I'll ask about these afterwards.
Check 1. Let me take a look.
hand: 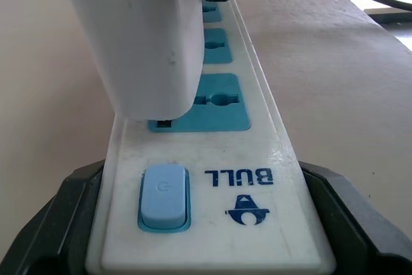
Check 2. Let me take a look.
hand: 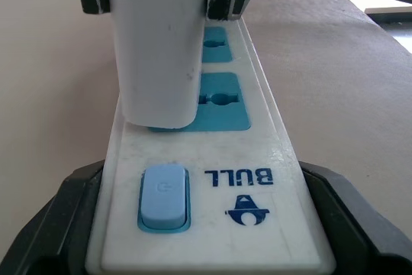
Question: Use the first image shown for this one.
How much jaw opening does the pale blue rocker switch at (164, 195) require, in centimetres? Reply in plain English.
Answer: The width of the pale blue rocker switch at (164, 195) is 1.2 cm.

